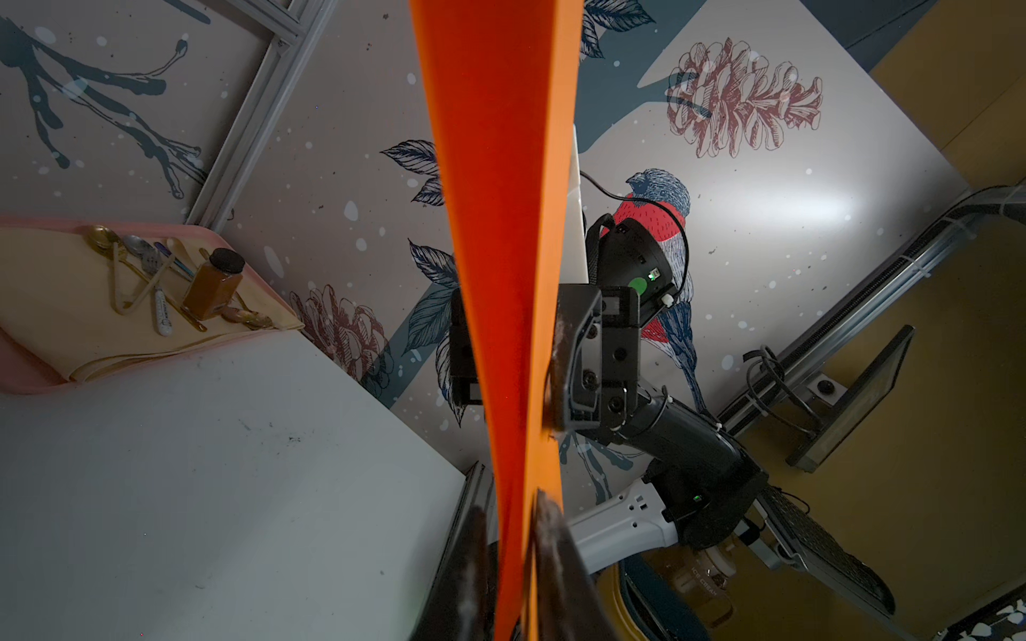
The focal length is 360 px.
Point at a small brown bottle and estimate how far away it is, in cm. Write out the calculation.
Pixel: (219, 276)
Opposite edges: (195, 318), (233, 251)
Size in pixels = √((233 − 195)² + (318 − 251)²) = 77 px
Physical size ≈ 11.7 cm
Distance from the camera = focal length × physical size ÷ size in pixels = 360 × 11.7 ÷ 77 = 54.7 cm
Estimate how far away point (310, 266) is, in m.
0.74
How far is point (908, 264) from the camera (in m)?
0.57
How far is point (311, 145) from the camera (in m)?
0.69
